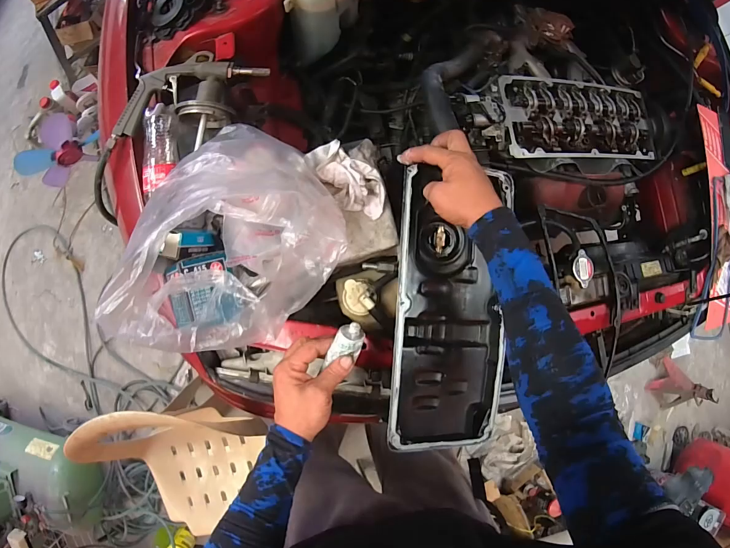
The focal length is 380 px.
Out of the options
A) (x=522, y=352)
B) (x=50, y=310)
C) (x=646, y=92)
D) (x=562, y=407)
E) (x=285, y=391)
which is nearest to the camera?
(x=562, y=407)

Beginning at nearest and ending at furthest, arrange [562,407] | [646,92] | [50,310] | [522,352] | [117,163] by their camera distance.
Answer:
1. [562,407]
2. [522,352]
3. [117,163]
4. [646,92]
5. [50,310]

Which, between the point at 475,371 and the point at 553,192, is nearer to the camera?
the point at 475,371

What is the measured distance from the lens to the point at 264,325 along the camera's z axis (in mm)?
435

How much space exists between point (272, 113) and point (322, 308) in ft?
1.286

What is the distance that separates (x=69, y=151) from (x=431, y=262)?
898 mm

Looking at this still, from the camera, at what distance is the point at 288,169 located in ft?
1.519

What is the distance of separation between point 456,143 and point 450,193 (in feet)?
0.259

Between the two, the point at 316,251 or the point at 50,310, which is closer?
the point at 316,251

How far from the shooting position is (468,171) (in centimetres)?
39.1

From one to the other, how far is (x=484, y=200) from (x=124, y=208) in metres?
0.497

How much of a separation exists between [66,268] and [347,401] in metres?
1.309

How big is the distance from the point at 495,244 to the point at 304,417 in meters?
0.276

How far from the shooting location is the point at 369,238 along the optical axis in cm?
51.1

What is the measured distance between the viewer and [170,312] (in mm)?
473

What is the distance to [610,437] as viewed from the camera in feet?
0.872

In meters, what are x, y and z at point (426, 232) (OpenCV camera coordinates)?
(0.089, -0.061, 0.544)

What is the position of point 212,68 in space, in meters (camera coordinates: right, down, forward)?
(-0.209, -0.290, 0.441)

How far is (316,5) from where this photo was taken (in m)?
0.524

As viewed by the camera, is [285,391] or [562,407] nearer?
[562,407]

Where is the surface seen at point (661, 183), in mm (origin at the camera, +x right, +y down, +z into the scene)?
(817, -272, 794)

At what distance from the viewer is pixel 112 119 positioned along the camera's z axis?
48.4cm

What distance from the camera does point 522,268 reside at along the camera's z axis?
36.5 cm
